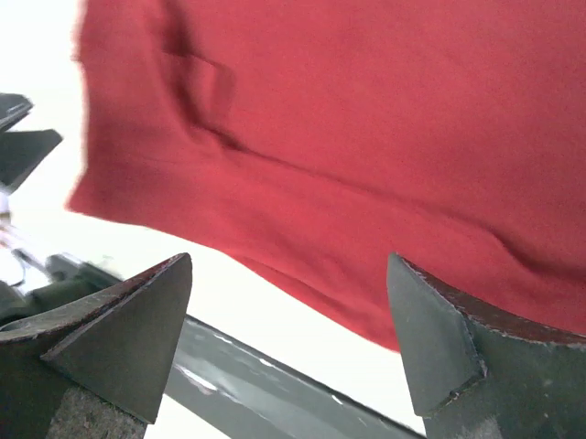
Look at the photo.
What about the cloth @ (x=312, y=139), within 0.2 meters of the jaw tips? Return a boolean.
true
